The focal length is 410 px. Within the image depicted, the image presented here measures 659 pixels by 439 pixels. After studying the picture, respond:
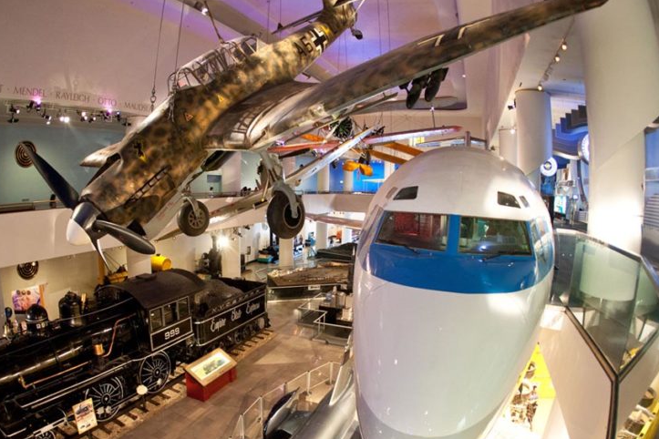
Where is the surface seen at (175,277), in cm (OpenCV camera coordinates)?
(-482, 180, 1199)

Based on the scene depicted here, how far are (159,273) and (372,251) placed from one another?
989 centimetres

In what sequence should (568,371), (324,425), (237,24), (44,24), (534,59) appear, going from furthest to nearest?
(237,24), (44,24), (534,59), (324,425), (568,371)

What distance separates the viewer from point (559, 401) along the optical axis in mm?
5557

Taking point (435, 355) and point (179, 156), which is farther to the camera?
point (179, 156)

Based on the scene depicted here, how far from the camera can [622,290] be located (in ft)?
15.7

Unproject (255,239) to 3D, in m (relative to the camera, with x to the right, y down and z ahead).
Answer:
(-5.64, 1.50, 29.63)

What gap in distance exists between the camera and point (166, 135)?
7249 mm

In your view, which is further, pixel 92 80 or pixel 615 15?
pixel 92 80

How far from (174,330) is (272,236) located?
65.3 feet

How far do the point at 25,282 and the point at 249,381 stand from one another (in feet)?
38.9

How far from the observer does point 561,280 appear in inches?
258

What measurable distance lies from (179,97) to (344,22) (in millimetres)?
6316

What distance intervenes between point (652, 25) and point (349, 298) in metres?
12.3

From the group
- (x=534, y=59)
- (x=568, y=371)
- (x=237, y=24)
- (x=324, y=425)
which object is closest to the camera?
(x=568, y=371)

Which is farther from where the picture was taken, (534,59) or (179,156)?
(534,59)

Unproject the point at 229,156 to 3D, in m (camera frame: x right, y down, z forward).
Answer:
(-2.52, -1.55, 9.83)

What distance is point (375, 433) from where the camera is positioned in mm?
3305

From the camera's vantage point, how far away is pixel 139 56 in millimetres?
14690

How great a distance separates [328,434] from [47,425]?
19.9 feet

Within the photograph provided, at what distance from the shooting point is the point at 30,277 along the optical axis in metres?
16.1

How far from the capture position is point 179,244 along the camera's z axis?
2265 centimetres

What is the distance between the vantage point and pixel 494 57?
14601mm
